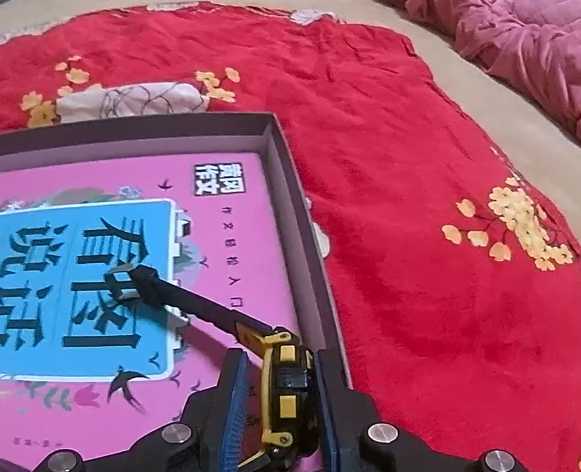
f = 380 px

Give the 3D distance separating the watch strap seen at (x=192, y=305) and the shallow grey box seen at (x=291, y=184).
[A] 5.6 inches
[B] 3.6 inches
B
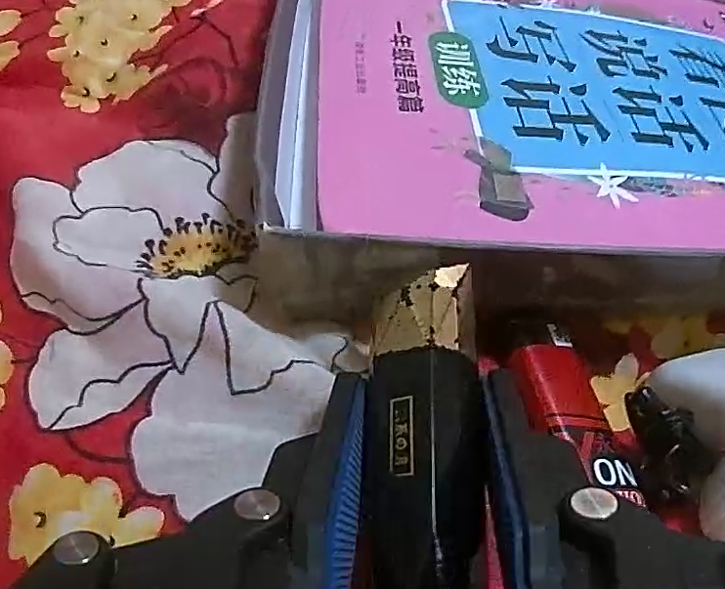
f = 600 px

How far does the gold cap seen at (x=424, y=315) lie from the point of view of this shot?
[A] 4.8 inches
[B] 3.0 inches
A
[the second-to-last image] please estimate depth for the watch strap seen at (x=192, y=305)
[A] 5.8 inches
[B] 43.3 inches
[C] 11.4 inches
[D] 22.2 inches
A
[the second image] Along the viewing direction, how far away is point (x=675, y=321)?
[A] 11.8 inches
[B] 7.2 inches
B
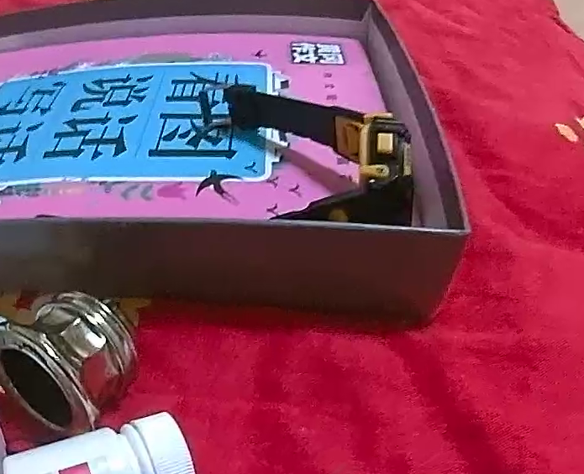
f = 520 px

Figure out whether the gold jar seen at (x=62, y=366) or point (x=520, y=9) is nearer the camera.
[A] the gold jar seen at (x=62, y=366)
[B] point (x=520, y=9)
A
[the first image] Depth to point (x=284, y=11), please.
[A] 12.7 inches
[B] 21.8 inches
B
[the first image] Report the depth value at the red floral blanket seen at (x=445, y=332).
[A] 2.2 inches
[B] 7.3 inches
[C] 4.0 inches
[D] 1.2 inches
B
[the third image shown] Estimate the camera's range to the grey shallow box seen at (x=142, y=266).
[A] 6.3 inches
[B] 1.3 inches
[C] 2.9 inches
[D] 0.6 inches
A
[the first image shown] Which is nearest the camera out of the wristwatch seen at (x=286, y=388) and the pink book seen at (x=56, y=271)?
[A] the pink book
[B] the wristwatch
B
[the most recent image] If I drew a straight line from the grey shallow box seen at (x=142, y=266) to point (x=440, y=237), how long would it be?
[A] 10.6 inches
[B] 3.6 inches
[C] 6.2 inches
B
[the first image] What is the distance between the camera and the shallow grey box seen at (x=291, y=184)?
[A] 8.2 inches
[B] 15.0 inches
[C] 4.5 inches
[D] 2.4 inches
A
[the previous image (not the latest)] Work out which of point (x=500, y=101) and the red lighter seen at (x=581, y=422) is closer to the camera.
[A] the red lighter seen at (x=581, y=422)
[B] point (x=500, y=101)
A
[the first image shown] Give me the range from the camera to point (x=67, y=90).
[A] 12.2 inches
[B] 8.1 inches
A
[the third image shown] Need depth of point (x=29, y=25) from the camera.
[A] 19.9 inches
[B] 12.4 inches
B
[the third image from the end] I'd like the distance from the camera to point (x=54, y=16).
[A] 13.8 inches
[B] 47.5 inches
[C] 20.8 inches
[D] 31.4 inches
C
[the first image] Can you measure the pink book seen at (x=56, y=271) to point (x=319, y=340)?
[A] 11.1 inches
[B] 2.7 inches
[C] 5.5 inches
C
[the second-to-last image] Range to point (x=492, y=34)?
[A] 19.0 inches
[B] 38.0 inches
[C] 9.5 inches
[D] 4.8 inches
C
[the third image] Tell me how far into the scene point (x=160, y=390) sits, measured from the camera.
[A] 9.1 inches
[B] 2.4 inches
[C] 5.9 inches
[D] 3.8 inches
C
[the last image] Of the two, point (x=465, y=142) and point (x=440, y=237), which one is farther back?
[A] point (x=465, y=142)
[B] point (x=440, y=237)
A
